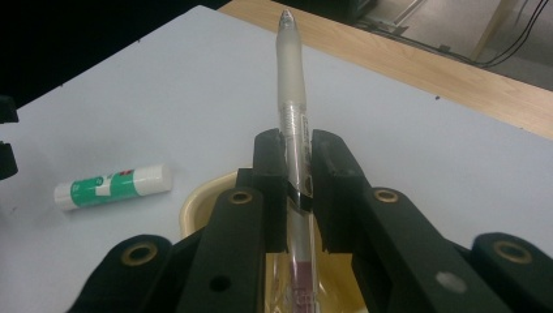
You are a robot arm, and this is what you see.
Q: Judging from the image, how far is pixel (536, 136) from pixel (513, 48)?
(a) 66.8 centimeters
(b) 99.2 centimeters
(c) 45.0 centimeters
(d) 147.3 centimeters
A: d
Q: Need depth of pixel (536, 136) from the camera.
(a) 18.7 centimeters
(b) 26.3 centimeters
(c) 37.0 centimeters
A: b
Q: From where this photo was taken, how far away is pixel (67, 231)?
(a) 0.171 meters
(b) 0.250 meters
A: b
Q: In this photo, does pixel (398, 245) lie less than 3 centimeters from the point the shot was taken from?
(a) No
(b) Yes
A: a
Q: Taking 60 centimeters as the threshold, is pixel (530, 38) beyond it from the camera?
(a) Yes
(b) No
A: a
